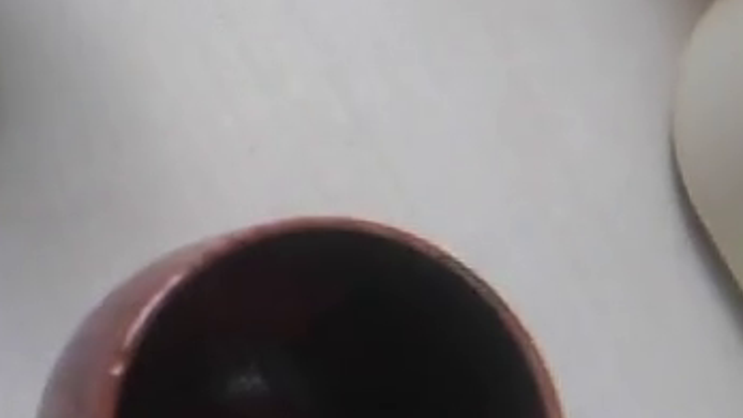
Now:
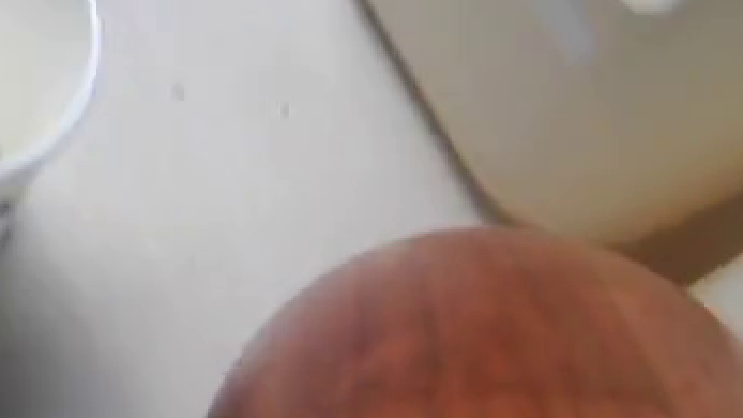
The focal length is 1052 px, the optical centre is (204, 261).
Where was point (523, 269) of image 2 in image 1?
moved
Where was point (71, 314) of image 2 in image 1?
out of view
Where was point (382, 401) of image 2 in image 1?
moved
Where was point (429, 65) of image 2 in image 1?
out of view
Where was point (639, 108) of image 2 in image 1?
out of view
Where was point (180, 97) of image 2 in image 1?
out of view
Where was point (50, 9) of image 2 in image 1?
out of view
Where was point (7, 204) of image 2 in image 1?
out of view
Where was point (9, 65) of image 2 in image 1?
out of view
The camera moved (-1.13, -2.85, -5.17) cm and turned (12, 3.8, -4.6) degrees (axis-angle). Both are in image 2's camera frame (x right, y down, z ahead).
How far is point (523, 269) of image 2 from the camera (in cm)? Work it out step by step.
Match in image 1: it moved, so can't triangulate
Depth ≈ 10.1 cm
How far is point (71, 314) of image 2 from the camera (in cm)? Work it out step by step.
Match in image 1: out of view, so can't triangulate
Depth ≈ 28.8 cm
